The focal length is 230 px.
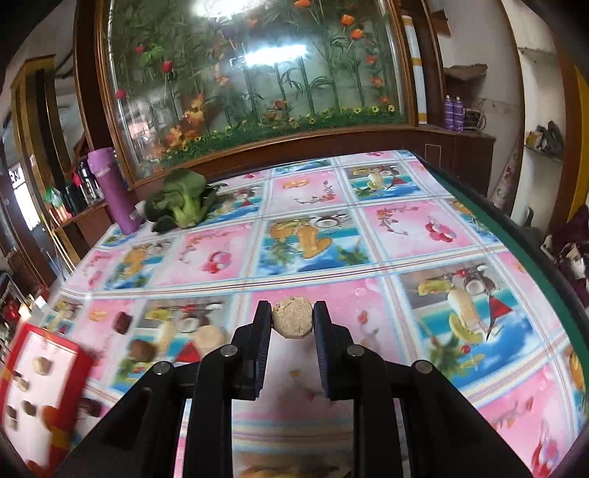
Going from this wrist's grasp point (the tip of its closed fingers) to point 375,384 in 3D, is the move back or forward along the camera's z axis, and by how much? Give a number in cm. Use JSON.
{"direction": "back", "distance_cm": 7.1}

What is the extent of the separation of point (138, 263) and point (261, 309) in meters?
0.316

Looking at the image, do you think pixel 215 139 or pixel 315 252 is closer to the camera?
pixel 315 252

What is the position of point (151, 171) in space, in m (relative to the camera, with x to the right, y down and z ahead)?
(-0.889, -0.489, 1.179)

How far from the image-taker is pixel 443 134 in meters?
0.942

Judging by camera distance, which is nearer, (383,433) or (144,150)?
(383,433)

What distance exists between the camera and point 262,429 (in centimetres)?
11.5

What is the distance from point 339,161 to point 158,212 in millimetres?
377

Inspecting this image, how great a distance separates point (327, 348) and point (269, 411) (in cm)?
9.1

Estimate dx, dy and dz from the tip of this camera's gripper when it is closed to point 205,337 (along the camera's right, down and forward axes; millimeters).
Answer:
(-72, 37, 38)

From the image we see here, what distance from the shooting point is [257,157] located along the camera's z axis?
3.689 ft

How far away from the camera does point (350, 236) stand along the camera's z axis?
271mm

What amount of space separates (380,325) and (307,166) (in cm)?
38.9

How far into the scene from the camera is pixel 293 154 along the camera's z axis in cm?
112.4

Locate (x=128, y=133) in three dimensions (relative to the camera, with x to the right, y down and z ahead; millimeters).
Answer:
(-1043, -736, 1025)

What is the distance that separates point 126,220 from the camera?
1.387ft

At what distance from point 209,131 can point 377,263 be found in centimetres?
125.7

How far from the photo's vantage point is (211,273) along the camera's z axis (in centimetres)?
26.0

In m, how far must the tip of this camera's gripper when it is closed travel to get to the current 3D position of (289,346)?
0.056

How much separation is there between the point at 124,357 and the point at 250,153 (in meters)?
1.125

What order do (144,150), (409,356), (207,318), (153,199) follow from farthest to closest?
(144,150) > (153,199) > (207,318) > (409,356)

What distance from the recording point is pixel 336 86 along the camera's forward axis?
100.7 centimetres

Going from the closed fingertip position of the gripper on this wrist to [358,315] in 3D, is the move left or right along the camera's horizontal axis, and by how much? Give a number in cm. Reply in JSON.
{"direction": "right", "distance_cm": 5.5}

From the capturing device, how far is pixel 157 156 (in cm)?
113.4

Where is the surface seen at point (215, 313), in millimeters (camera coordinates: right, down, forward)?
(-75, 63, 207)

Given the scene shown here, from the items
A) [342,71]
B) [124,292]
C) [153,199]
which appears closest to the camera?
[124,292]

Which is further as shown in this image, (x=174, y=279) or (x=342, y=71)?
(x=342, y=71)
